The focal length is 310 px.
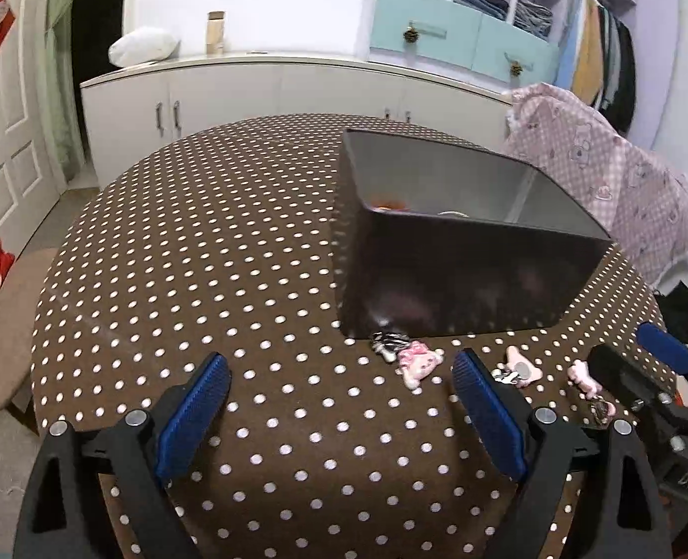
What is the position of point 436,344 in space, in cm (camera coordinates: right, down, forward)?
(4.5, 3.1, 14.3)

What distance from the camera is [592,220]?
0.13 m

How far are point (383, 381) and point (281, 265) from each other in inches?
3.33

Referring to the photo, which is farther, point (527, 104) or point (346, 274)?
point (527, 104)

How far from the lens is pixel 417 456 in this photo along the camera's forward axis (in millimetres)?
102

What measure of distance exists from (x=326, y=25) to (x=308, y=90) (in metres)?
0.52

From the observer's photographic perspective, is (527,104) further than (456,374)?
Yes

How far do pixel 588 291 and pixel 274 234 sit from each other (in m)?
0.24

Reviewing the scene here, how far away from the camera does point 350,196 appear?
12.0 cm

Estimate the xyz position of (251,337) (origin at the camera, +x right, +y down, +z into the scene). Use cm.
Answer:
(-4.1, 2.6, 13.3)

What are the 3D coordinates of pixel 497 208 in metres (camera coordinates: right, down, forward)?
(0.112, -0.051, 0.203)

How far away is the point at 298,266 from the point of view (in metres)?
0.17

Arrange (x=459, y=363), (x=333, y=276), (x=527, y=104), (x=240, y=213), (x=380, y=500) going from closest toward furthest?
(x=380, y=500)
(x=459, y=363)
(x=333, y=276)
(x=240, y=213)
(x=527, y=104)

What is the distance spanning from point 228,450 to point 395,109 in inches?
38.43

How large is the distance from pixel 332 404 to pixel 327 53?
1.38 metres

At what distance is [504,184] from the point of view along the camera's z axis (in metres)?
0.19

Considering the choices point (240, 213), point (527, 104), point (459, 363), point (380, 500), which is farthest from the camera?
point (527, 104)

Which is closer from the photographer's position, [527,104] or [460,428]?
[460,428]

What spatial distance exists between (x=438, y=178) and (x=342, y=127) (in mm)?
239

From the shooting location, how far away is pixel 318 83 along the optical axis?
0.78 metres

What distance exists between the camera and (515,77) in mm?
814

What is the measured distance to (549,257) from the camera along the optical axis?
0.12 m

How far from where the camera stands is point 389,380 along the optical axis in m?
0.13
